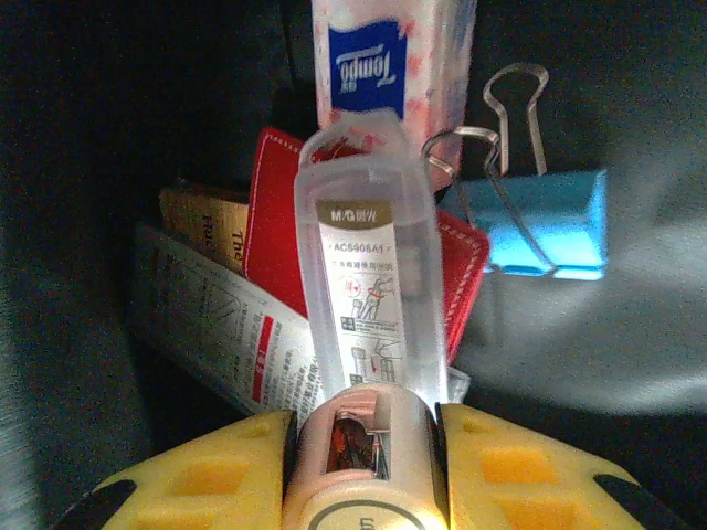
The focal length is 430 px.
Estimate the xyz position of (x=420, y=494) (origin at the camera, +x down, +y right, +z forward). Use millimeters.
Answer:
(36, 10, 67)

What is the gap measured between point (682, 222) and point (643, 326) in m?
0.041

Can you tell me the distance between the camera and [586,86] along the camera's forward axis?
0.145 m

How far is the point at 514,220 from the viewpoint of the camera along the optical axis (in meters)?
0.166

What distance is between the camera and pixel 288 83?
8.72 inches

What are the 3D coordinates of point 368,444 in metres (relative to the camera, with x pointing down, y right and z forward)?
(0.032, 0.002, 0.077)

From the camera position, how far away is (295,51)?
21.2 cm

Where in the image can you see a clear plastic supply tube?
[370,277]

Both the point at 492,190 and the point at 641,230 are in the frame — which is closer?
the point at 641,230

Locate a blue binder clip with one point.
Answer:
(541, 221)

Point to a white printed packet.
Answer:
[215,332]

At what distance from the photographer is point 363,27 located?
14.0 centimetres

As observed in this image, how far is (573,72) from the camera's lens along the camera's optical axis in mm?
145

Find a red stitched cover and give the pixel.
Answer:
[282,215]

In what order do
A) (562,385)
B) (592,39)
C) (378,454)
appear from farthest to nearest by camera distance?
(562,385)
(592,39)
(378,454)

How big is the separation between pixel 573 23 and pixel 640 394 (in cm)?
14.0

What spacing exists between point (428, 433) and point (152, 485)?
0.047 metres

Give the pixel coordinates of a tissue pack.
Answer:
(387,56)

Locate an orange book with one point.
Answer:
(204, 226)

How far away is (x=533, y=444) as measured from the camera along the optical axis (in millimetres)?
71

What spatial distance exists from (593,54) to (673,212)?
0.059 meters

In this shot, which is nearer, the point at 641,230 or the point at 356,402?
the point at 356,402

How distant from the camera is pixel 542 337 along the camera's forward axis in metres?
0.186
